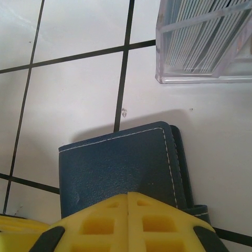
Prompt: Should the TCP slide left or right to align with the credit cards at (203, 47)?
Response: right

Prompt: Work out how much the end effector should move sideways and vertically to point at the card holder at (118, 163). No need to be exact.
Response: 5 mm left; 8 mm up

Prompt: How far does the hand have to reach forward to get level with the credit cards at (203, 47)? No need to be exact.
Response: about 18 mm

